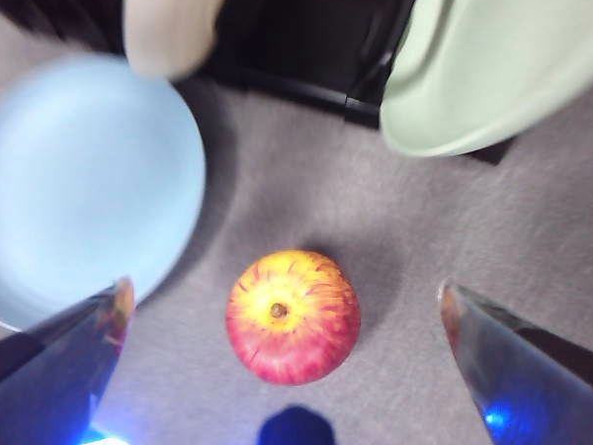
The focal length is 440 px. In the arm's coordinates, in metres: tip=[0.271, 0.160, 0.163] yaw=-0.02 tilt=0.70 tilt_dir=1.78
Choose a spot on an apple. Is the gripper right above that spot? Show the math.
Apple: pixel (294, 314)
Spot straight below the gripper: (321, 314)
Gap right in the picture ≈ -0.014 m
Gap up in the picture ≈ 0.000 m
Picture right, in the arm's axes = (cos(yaw), sin(yaw)) = (cos(-0.02), sin(-0.02)) = (1.000, -0.020)
Picture up, in the arm's axes = (-sin(yaw), cos(yaw)) = (0.020, 1.000)
Move = gap right · picture right + gap up · picture up = -0.014 · (1.000, -0.020) + 0.000 · (0.020, 1.000) = (-0.014, 0.000) m
New position = tip + move = (0.271, 0.160) + (-0.014, 0.000) = (0.257, 0.160) m
Length of the move = √((-0.014)² + 0.000²) = 0.014 m
Lined up (within 0.02 m)? 0.014 < 0.02, so yes
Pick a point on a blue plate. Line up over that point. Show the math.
Blue plate: pixel (75, 183)
Spot straight below the gripper: (321, 314)
Gap right in the picture ≈ -0.189 m
Gap up in the picture ≈ 0.099 m
Picture right, in the arm's axes = (cos(yaw), sin(yaw)) = (cos(-0.02), sin(-0.02)) = (1.000, -0.020)
Picture up, in the arm's axes = (-sin(yaw), cos(yaw)) = (0.020, 1.000)
Move = gap right · picture right + gap up · picture up = -0.189 · (1.000, -0.020) + 0.099 · (0.020, 1.000) = (-0.187, 0.103) m
New position = tip + move = (0.271, 0.160) + (-0.187, 0.103) = (0.084, 0.263) m
Length of the move = √((-0.187)² + 0.103²) = 0.213 m
Lined up to begin with (within 0.02 m)? 0.213 ≥ 0.02, so no
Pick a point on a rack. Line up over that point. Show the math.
Rack: pixel (305, 44)
Spot straight below the gripper: (321, 314)
Gap right in the picture ≈ -0.015 m
Gap up in the picture ≈ 0.193 m
Picture right, in the arm's axes = (cos(yaw), sin(yaw)) = (cos(-0.02), sin(-0.02)) = (1.000, -0.020)
Picture up, in the arm's axes = (-sin(yaw), cos(yaw)) = (0.020, 1.000)
Move = gap right · picture right + gap up · picture up = -0.015 · (1.000, -0.020) + 0.193 · (0.020, 1.000) = (-0.011, 0.193) m
New position = tip + move = (0.271, 0.160) + (-0.011, 0.193) = (0.260, 0.353) m
Length of the move = √((-0.011)² + 0.193²) = 0.193 m
Lined up to begin with (within 0.02 m)? 0.193 ≥ 0.02, so no
